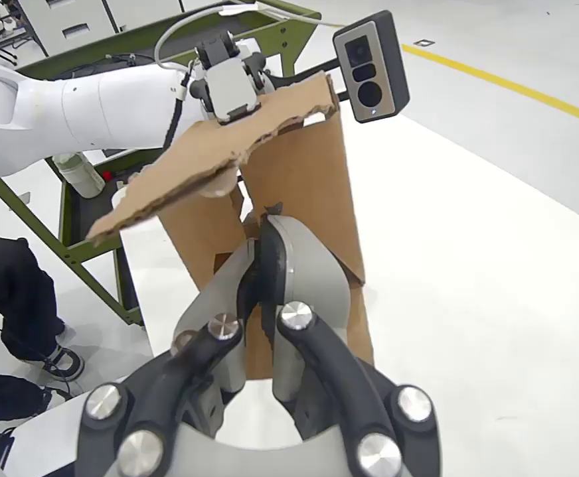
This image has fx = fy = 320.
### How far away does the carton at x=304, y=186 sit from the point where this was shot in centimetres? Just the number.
12.9

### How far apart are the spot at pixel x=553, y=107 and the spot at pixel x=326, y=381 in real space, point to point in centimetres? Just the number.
248.1

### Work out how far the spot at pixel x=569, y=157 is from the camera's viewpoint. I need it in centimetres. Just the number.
155.8

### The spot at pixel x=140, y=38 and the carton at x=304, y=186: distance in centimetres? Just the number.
90.7

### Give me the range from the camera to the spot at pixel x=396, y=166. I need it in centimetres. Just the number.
56.3

